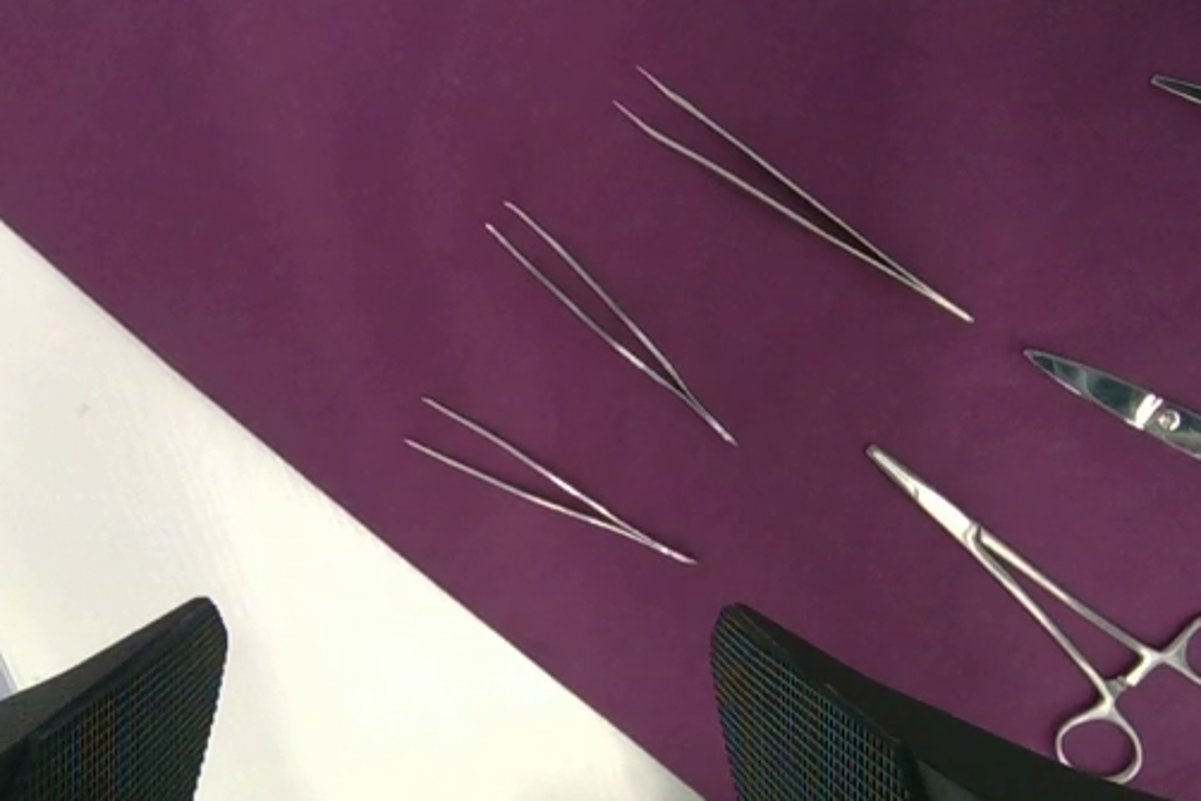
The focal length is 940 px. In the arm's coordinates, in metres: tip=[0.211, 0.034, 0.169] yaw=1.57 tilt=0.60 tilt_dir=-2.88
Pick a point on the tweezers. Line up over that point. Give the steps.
Tweezers: at (604, 520)
Going straight down, the gripper lands at: (558, 421)
Gap right in the picture ~ 0.016 m
Gap up in the picture ~ -0.033 m
Picture right, in the arm's axes = (cos(yaw), sin(yaw)) = (cos(1.57), sin(1.57)) = (0.001, 1.000)
Picture up, in the arm's axes = (-sin(yaw), cos(yaw)) = (-1.000, 0.001)
Move = gap right * picture right + gap up * picture up = 0.016 * (0.001, 1.000) + (-0.033) * (-1.000, 0.001) = (0.033, 0.016) m
New position = tip + move = (0.211, 0.034) + (0.033, 0.016) = (0.244, 0.050) m
Length of the move = sqrt(0.033**2 + 0.016**2) = 0.037 m
Lined up before moving (within 0.02 m)? 0.037 >= 0.02, so no
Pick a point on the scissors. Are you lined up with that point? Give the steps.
Scissors: at (979, 543)
Going straight down, the gripper lands at: (558, 421)
Gap right in the picture ~ 0.133 m
Gap up in the picture ~ -0.034 m
Picture right, in the arm's axes = (cos(yaw), sin(yaw)) = (cos(1.57), sin(1.57)) = (0.001, 1.000)
Picture up, in the arm's axes = (-sin(yaw), cos(yaw)) = (-1.000, 0.001)
Move = gap right * picture right + gap up * picture up = 0.133 * (0.001, 1.000) + (-0.034) * (-1.000, 0.001) = (0.034, 0.133) m
New position = tip + move = (0.211, 0.034) + (0.034, 0.133) = (0.245, 0.167) m
Length of the move = sqrt(0.034**2 + 0.133**2) = 0.137 m
Lined up (within 0.02 m)? 0.137 >= 0.02, so no
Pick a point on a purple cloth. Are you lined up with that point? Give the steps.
Purple cloth: at (261, 120)
Going straight down, the gripper lands at: (558, 421)
Gap right in the picture ~ -0.093 m
Gap up in the picture ~ 0.091 m
Picture right, in the arm's axes = (cos(yaw), sin(yaw)) = (cos(1.57), sin(1.57)) = (0.001, 1.000)
Picture up, in the arm's axes = (-sin(yaw), cos(yaw)) = (-1.000, 0.001)
Move = gap right * picture right + gap up * picture up = -0.093 * (0.001, 1.000) + 0.091 * (-1.000, 0.001) = (-0.091, -0.093) m
New position = tip + move = (0.211, 0.034) + (-0.091, -0.093) = (0.120, -0.059) m
Length of the move = sqrt((-0.091)**2 + (-0.093)**2) = 0.130 m
Lined up (within 0.02 m)? 0.130 >= 0.02, so no
